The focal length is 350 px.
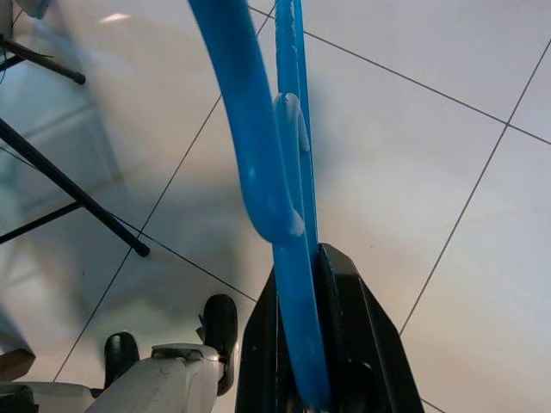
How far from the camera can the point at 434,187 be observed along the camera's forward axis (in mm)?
692

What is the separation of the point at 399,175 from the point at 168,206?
0.475 metres

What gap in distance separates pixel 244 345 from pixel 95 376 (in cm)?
74.9

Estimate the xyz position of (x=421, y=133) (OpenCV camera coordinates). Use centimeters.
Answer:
(29.5, -14.1, 71.2)

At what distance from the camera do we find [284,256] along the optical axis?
0.061 meters

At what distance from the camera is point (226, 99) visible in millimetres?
55

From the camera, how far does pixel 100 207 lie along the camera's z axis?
0.667 metres

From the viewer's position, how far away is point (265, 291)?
0.082 m

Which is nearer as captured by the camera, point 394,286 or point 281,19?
point 281,19

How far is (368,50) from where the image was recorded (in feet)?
2.447

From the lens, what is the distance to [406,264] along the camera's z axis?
667 millimetres

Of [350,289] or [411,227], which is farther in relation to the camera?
[411,227]

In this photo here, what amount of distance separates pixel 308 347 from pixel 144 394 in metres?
0.296

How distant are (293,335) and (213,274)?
0.641m

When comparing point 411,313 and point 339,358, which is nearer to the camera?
point 339,358

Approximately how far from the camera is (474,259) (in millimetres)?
664

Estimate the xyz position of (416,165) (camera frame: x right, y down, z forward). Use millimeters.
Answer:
(280, -74, 700)

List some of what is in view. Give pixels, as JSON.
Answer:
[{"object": "blue plastic hanger", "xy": [258, 147]}]
